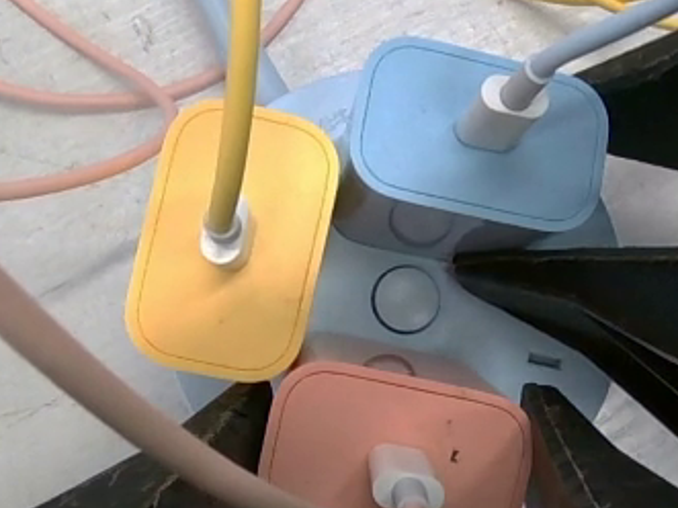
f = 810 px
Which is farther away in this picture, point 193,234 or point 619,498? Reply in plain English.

As for point 193,234 and point 619,498, the farther away is point 193,234.

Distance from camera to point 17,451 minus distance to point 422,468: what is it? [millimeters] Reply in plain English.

The distance from the camera to point 17,451 exceeds that to point 422,468 by 68 mm.

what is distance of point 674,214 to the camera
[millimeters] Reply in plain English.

The estimated depth of point 674,214 from the camera is 205 mm.

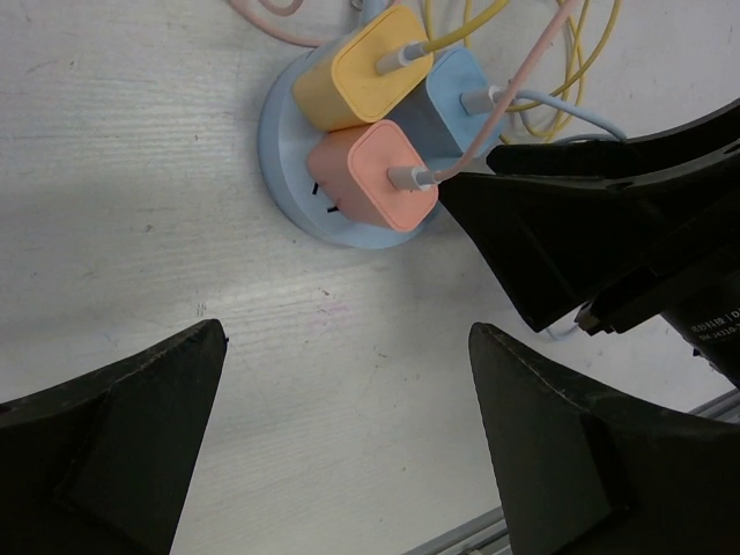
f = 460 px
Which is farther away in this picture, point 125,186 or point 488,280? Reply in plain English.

As for point 125,186 and point 488,280, the farther away is point 488,280.

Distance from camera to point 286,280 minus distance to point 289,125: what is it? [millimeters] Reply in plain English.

The distance from the camera to point 286,280 exceeds that to point 289,125 by 44 mm.

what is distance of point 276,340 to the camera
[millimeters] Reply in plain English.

The estimated depth of point 276,340 from the camera is 242 mm.

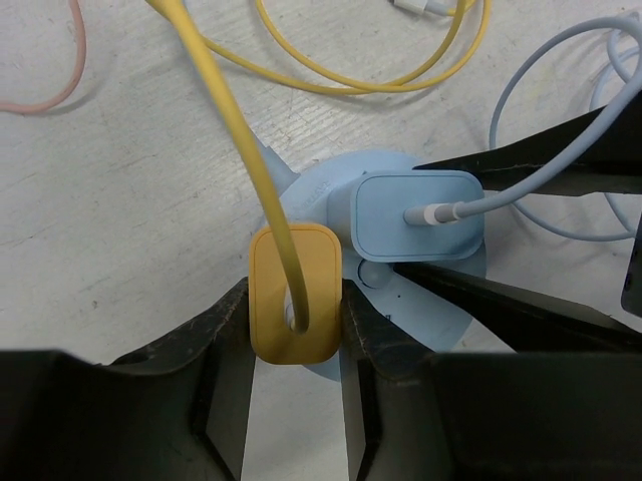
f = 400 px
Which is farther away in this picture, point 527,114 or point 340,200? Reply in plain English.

As for point 527,114 and point 340,200, the farther away is point 527,114.

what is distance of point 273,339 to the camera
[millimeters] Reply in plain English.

The estimated depth of point 273,339 from the camera is 116 mm.

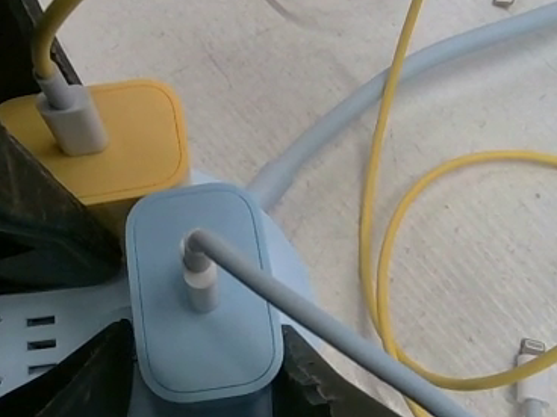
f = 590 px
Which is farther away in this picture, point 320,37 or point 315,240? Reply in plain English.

As for point 320,37 and point 315,240, the farther away is point 320,37.

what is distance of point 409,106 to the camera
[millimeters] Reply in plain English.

The estimated depth of point 409,106 from the camera is 213 mm.

